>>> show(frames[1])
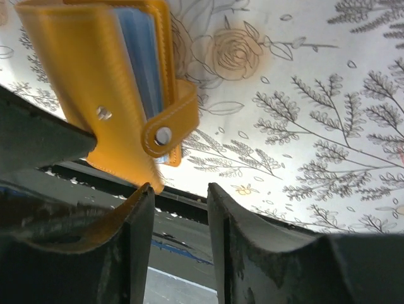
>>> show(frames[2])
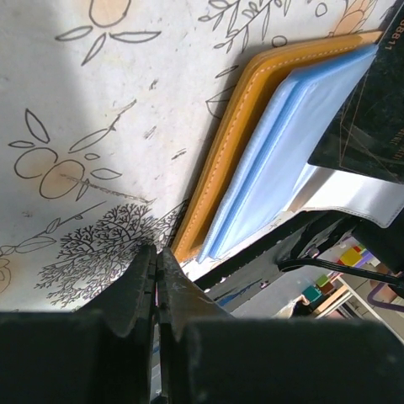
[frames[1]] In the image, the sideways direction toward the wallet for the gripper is left.
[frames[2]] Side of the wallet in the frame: right.
